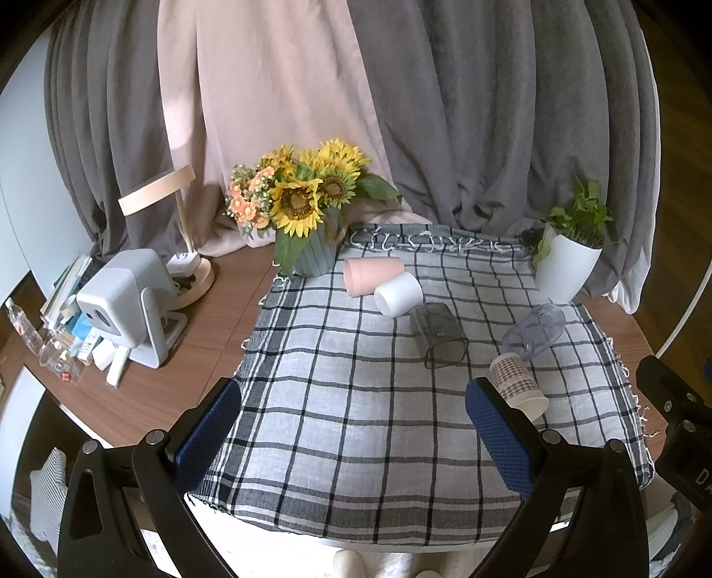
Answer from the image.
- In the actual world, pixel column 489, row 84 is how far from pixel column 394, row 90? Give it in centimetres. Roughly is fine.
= 21
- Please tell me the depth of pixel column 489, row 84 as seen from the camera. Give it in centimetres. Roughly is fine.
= 38
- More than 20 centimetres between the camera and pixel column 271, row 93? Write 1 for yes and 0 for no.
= 1
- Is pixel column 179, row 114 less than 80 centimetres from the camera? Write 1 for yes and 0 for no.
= 1
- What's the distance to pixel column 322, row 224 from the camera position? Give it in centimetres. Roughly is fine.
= 49
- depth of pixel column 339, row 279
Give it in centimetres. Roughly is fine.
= 57
